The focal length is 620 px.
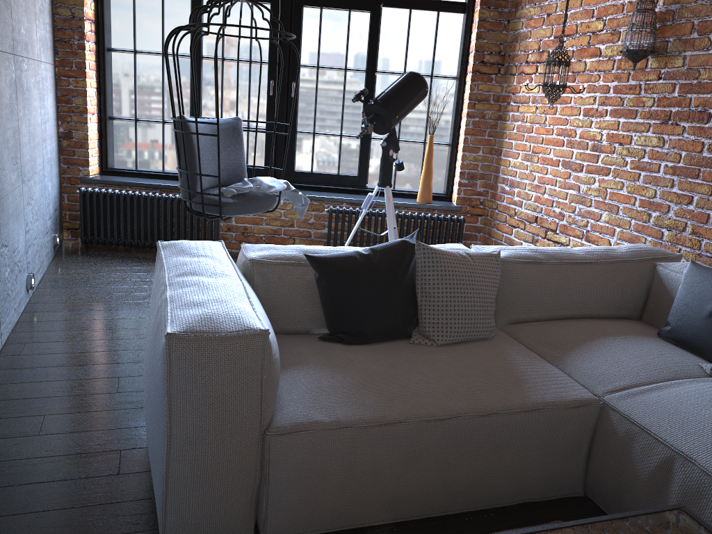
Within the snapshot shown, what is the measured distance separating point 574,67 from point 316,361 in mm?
2842

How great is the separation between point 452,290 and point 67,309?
2.30 metres

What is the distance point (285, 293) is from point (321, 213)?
8.77ft

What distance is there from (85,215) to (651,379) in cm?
409

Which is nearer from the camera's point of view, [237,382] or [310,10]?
[237,382]

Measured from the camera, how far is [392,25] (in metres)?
39.9

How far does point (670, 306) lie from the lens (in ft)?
8.89

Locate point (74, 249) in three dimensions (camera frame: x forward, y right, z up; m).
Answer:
(4.69, -2.14, 0.16)

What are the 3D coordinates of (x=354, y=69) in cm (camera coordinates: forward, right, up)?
(490, -1, 160)

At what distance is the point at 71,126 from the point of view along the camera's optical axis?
4.73m

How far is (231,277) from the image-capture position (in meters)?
2.05

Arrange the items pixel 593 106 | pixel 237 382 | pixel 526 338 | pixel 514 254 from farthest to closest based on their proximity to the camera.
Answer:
pixel 593 106 → pixel 514 254 → pixel 526 338 → pixel 237 382

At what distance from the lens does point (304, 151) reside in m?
42.0

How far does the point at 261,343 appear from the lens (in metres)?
1.59

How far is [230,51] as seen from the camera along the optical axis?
3981 centimetres

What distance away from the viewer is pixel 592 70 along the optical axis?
3.72 meters

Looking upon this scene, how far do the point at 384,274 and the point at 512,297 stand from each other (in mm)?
696

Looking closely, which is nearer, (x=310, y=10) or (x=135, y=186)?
(x=135, y=186)

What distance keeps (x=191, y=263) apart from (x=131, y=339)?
3.97ft

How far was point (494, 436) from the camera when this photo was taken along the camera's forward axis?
189cm

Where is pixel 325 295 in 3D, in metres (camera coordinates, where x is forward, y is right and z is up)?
(2.22, -0.11, -0.09)

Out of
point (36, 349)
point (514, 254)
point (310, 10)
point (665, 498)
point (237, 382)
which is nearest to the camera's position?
point (237, 382)

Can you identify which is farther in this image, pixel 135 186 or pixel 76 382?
pixel 135 186
